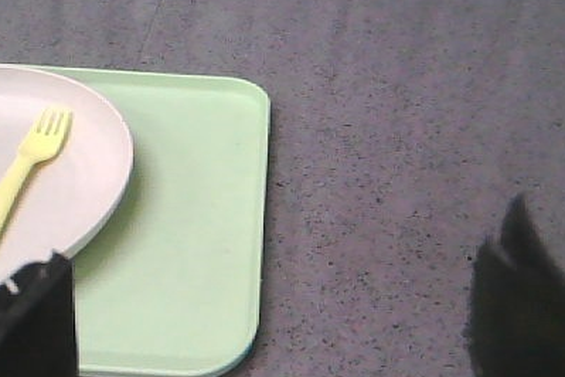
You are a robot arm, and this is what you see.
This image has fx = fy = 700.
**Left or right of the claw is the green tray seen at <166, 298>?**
Left

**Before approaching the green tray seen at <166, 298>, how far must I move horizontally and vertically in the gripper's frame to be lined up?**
Left 50mm, down 152mm

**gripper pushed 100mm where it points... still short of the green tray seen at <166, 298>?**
Yes

